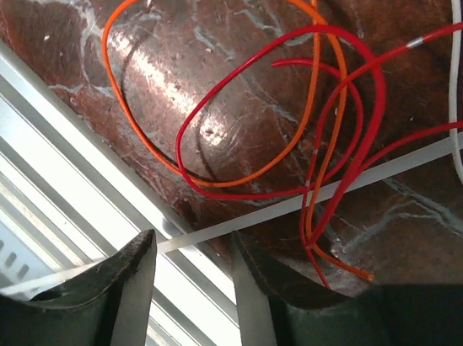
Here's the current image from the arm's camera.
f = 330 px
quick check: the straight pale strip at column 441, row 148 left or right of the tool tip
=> right
